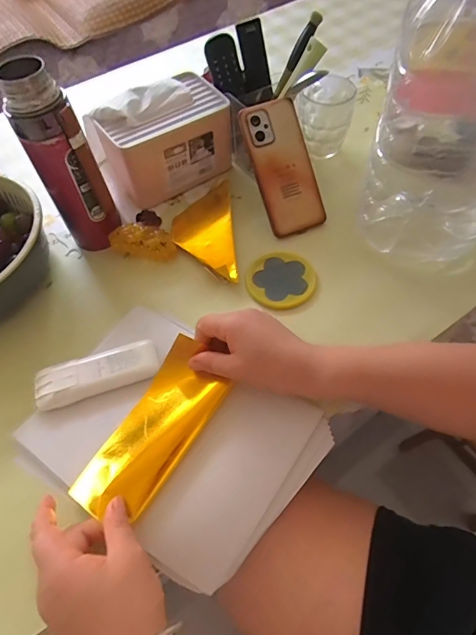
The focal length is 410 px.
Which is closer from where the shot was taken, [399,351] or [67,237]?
[399,351]

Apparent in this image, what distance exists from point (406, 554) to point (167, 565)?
27.0 cm

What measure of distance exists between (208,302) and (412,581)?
0.381m

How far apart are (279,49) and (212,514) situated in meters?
0.823

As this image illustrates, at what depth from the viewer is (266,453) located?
0.385 meters

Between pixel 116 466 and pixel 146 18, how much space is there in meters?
1.278

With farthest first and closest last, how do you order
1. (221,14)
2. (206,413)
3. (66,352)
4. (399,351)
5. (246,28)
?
(221,14), (246,28), (66,352), (206,413), (399,351)

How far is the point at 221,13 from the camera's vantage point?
126.0 cm

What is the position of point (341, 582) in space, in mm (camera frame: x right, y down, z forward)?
(95, 243, 374)

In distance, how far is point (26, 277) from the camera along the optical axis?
504 millimetres

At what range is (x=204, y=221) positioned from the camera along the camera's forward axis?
554 mm

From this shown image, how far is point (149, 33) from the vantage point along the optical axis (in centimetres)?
118.6

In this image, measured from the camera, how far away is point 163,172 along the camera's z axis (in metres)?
0.554

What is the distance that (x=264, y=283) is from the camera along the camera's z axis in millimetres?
497

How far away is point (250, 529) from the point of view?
365 millimetres

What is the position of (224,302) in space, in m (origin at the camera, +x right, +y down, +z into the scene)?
(-0.016, -0.018, 0.493)

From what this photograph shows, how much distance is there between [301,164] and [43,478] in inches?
18.24

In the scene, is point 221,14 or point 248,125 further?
point 221,14

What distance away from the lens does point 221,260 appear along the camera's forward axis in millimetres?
506

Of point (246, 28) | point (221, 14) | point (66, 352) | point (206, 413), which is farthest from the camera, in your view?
point (221, 14)

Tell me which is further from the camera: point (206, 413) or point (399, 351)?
point (206, 413)

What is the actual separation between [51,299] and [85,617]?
1.174 feet

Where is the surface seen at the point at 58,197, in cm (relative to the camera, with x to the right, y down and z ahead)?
(-21.4, -14.2, 48.4)
